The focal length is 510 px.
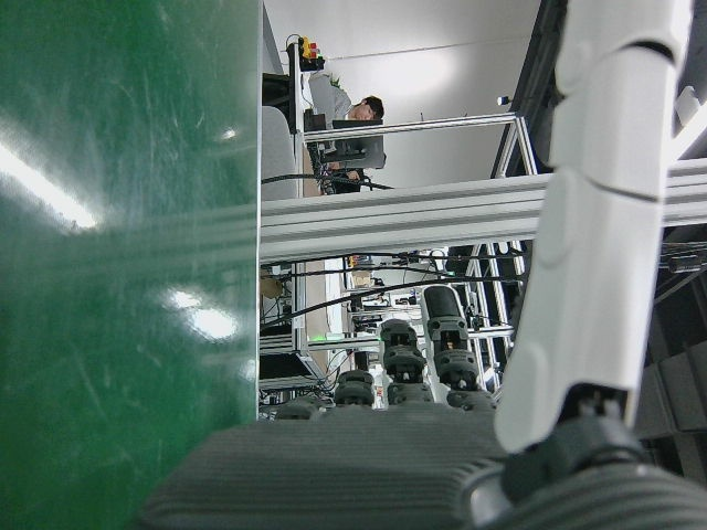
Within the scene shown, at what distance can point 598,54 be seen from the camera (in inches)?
3.03

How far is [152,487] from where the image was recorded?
191mm

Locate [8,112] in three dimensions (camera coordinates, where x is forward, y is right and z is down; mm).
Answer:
(127, -86, -39)

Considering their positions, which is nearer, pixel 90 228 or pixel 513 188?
pixel 90 228

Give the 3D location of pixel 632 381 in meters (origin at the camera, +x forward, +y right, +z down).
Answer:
(0.072, 0.039, 0.016)

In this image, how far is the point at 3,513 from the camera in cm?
11.5

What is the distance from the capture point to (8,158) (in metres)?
0.126

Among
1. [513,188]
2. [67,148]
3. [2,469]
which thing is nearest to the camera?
[2,469]

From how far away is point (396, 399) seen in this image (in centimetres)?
22.3

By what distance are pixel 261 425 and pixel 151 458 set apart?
0.378 ft

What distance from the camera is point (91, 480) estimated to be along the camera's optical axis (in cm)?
15.2

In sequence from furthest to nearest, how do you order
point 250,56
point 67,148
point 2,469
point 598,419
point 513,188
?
point 513,188 > point 250,56 > point 67,148 > point 2,469 > point 598,419

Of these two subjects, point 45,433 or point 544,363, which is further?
point 45,433

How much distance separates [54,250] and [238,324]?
0.185m

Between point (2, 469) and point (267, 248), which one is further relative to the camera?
point (267, 248)

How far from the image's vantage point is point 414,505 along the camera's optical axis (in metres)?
0.077

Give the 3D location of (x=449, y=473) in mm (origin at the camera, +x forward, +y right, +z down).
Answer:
(81, 15, 32)

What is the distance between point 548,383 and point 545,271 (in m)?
0.017

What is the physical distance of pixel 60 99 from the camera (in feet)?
0.494

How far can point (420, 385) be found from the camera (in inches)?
9.46

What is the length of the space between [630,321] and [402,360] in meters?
0.183
